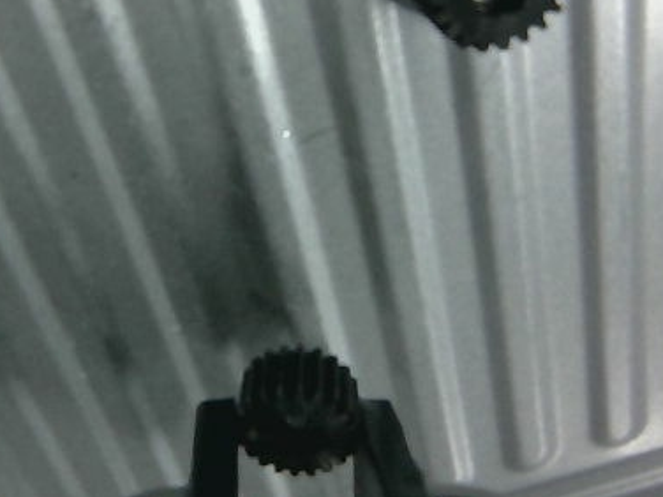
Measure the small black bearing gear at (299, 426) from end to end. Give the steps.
True size ≈ 2.1 cm
Opposite edges: (299, 349), (299, 473)
Apparent size = 473 − 349 = 124 px
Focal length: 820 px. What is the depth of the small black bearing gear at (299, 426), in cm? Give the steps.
Depth = focal length × true size ÷ apparent size = 820 × 2.1 ÷ 124 = 13.9 cm
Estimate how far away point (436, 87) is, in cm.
13.5
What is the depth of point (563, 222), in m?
0.152
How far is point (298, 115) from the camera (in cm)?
13.4
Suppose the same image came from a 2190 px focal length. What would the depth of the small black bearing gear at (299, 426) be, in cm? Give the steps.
Depth = focal length × true size ÷ apparent size = 2190 × 2.1 ÷ 124 = 37.1 cm
